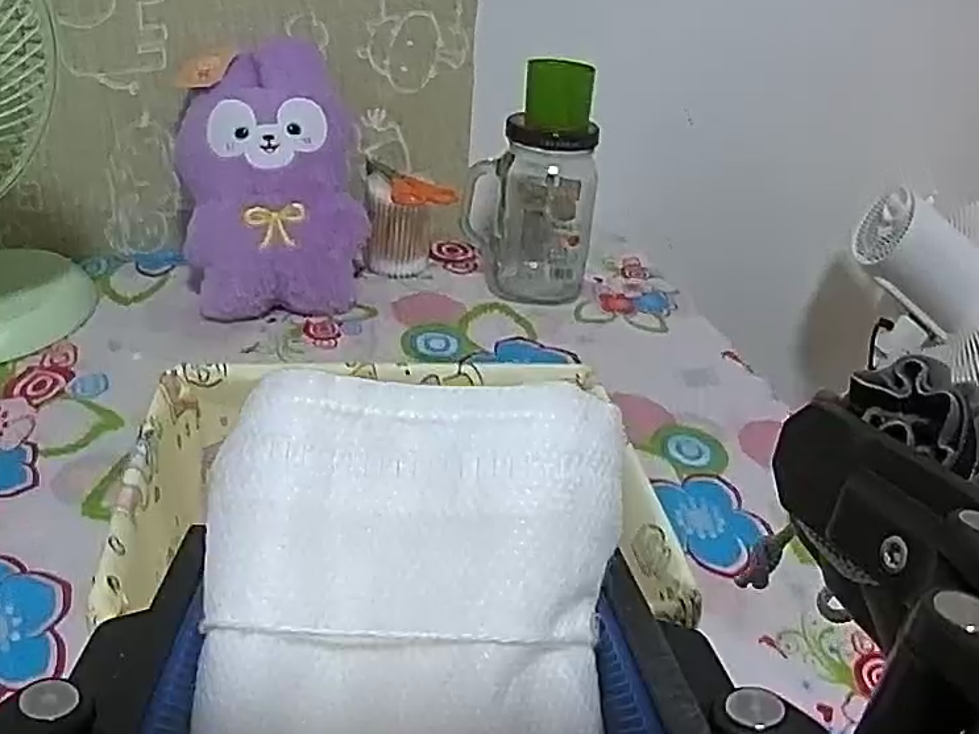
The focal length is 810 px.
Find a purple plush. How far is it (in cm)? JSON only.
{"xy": [266, 194], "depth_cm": 56.6}
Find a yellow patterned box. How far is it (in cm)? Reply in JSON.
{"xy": [140, 521], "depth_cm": 27.1}
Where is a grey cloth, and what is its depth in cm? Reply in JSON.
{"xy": [926, 414], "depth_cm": 11.0}
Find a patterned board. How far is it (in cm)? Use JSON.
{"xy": [253, 23], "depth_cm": 61.9}
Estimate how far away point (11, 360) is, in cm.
52.4
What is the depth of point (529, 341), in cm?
57.3
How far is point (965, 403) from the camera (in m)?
0.109
